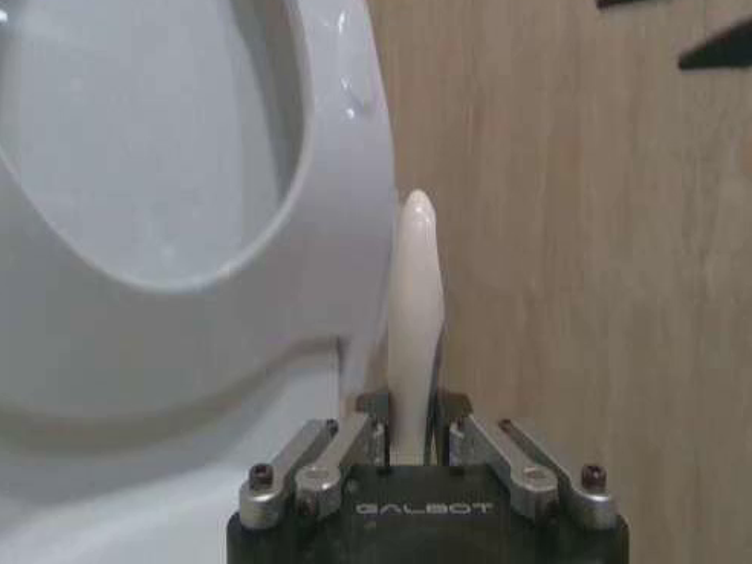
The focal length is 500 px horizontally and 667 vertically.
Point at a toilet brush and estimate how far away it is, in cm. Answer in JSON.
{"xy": [418, 292], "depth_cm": 17.8}
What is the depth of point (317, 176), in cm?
35.7
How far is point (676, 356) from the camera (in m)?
0.56
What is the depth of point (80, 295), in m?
0.25
